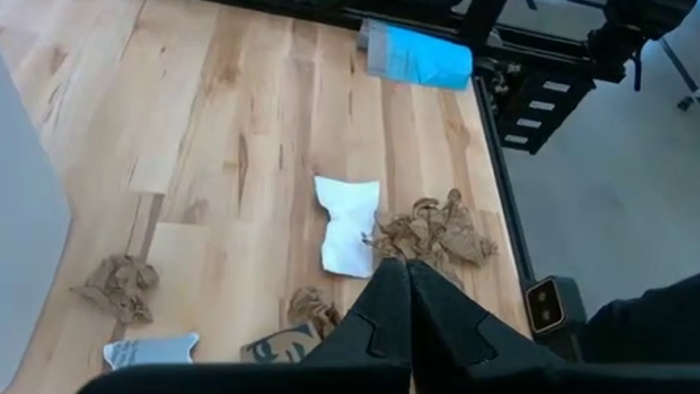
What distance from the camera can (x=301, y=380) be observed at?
3.4cm

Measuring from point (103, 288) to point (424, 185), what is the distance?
329 millimetres

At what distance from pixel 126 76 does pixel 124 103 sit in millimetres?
41

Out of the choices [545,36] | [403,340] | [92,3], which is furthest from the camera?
[545,36]

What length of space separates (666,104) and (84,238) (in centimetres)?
268.2

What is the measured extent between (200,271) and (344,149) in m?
0.209

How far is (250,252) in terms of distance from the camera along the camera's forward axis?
0.398m

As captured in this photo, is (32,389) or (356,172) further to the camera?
(356,172)

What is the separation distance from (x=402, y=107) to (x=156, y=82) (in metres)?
0.295

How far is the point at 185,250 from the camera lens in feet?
1.271

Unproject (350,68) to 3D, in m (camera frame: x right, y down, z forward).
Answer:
(0.001, -0.173, 0.581)

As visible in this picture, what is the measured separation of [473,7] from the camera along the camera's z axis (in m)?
0.613

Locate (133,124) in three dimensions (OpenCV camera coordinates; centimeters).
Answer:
(-22.5, -7.6, 45.6)

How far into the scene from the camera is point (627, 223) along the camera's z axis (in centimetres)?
160.3

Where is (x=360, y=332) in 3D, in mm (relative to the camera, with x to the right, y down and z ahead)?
(2, 22, 67)

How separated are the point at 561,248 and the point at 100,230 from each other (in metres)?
1.463

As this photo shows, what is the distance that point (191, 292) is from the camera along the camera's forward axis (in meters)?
0.367

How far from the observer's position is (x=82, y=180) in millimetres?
407

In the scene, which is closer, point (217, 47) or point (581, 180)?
point (217, 47)

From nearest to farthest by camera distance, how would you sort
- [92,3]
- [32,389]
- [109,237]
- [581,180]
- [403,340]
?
1. [403,340]
2. [32,389]
3. [109,237]
4. [92,3]
5. [581,180]

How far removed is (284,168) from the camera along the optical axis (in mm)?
461

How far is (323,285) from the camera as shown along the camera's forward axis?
1.293 ft

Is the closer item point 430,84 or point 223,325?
point 223,325
